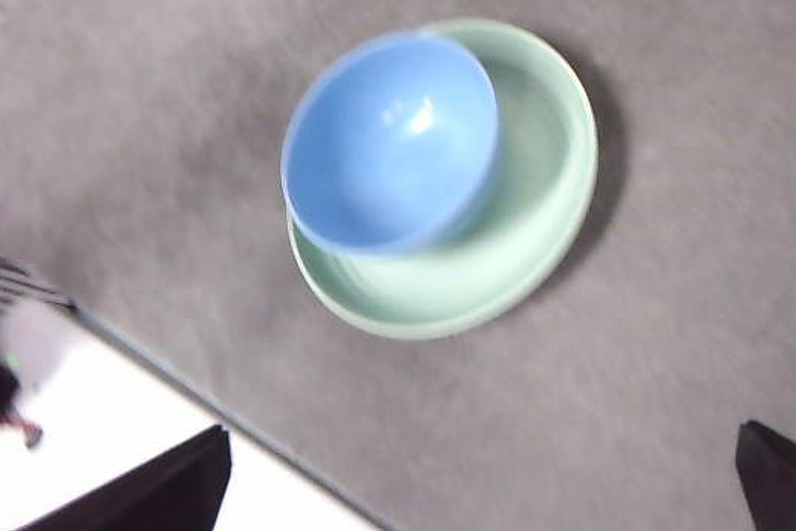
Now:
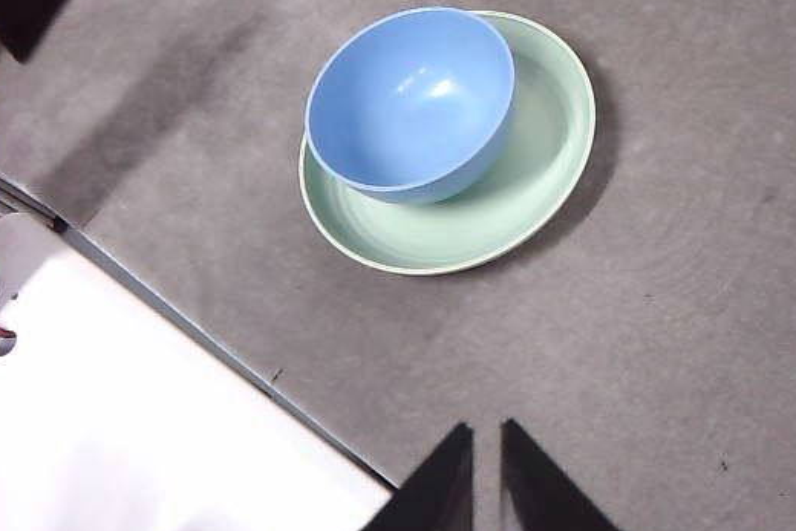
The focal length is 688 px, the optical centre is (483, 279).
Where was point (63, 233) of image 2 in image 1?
[75, 315]
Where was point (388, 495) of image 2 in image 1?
out of view
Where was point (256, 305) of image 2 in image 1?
[269, 375]
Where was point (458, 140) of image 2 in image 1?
[451, 170]
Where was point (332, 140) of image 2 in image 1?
[315, 200]
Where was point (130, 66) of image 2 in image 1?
[113, 128]
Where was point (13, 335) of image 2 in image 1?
[40, 431]
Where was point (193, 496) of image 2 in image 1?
out of view
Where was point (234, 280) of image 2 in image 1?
[244, 350]
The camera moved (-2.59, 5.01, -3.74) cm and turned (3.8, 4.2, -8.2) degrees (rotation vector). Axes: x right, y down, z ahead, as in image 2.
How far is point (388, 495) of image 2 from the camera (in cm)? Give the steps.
Same point in image 1: out of view, so can't triangulate
Estimated depth ≈ 38.5 cm
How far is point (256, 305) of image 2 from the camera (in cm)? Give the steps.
Same point in image 1: (269, 375)
Lens distortion: small
Without the rotation = (269, 375) rotated by (-3.8, -4.2, 8.2) degrees = (194, 389)
Shift in y = 389 − 305 = 84 px
Pixels from centre = 389 − 279 = 110 px
Depth = (focal length × move down − pixels from centre × move ahead) ÷ shift = (688 × 5.01 − 110 × (-3.74)) ÷ 84 = (3446.88 − (-411.4)) ÷ 84 = 3858.28 ÷ 84 = 45.9 cm
